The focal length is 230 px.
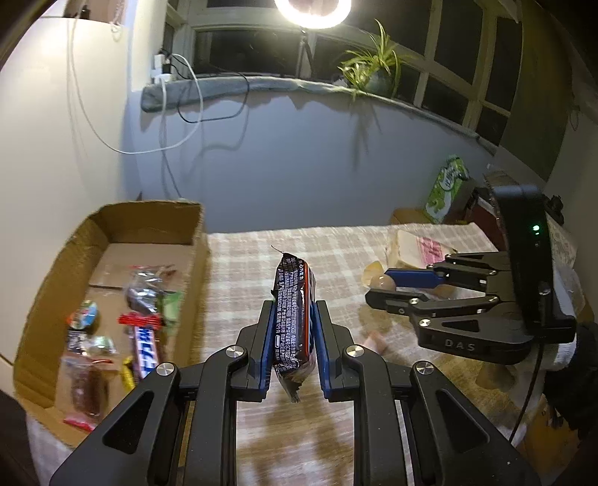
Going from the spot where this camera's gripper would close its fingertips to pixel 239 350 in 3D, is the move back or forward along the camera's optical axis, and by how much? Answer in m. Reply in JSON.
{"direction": "back", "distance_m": 0.052}

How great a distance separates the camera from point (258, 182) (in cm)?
70.1

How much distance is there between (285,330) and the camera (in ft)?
0.327

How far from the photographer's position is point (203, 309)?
21.4 cm

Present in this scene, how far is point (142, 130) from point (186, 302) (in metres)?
0.597

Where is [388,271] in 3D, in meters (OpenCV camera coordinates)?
(0.090, 0.023, 0.210)

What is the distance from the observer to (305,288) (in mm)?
112

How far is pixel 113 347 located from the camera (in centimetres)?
15.6

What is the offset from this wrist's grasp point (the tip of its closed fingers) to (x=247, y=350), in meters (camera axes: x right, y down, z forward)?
(-0.018, 0.005, -0.048)

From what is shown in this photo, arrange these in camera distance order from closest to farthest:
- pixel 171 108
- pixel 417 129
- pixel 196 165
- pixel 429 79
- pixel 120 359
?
1. pixel 120 359
2. pixel 171 108
3. pixel 196 165
4. pixel 417 129
5. pixel 429 79

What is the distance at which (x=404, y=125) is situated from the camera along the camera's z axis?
25.99 inches

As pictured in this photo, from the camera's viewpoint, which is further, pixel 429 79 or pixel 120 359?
pixel 429 79

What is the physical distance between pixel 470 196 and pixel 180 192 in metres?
1.207

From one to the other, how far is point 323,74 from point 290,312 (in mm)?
1374

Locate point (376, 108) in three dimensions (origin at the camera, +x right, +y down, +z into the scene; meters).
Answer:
(0.262, -0.446, 0.607)

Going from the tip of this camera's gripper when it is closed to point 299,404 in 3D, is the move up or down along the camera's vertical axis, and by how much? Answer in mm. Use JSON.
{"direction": "down", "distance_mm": 96}

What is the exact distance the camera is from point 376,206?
889mm

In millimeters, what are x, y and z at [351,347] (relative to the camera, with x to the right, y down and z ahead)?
(22, 38, 81)

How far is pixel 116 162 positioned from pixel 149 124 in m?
0.150

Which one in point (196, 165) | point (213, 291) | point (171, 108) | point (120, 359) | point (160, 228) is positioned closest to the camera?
point (120, 359)

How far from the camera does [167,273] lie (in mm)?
230

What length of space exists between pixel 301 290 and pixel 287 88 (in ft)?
1.983

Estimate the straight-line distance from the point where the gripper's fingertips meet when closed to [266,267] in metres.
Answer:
0.144

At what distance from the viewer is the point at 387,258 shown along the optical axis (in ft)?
0.983

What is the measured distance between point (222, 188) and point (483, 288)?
69.9 centimetres

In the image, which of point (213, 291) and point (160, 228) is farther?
point (160, 228)

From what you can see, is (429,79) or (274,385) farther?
(429,79)
